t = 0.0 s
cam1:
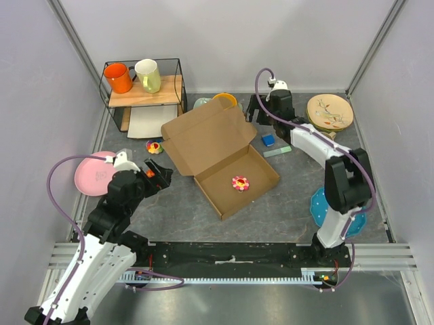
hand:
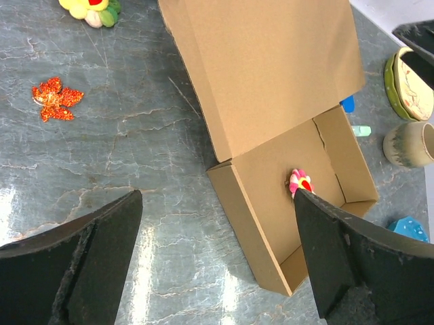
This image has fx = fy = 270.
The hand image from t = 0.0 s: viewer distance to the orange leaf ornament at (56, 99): 270 mm
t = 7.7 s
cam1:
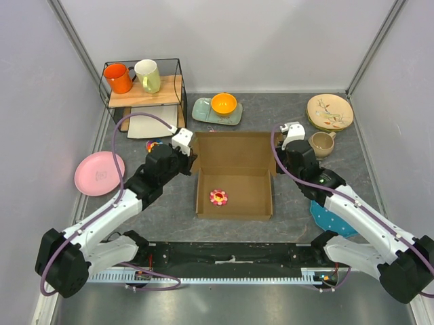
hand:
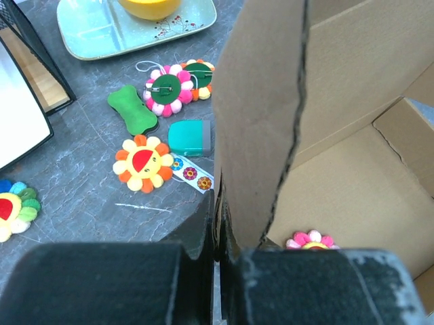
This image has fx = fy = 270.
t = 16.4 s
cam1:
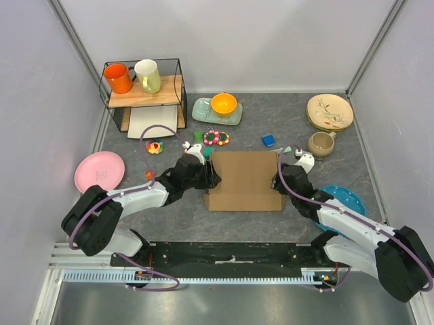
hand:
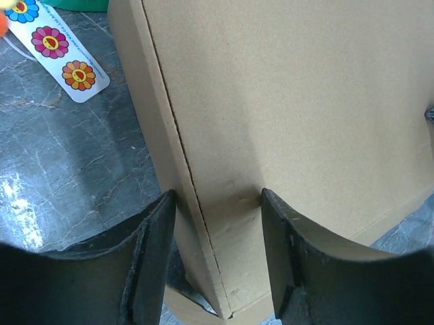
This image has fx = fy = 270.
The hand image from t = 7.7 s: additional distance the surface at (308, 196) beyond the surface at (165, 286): 294 mm
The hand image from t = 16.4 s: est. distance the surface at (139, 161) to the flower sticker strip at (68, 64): 69 mm
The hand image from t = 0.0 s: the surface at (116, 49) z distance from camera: 316 mm
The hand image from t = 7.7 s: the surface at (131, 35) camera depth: 386 mm
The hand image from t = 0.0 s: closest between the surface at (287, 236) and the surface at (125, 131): the surface at (125, 131)
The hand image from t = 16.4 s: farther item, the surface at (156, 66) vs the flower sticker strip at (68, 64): the flower sticker strip at (68, 64)
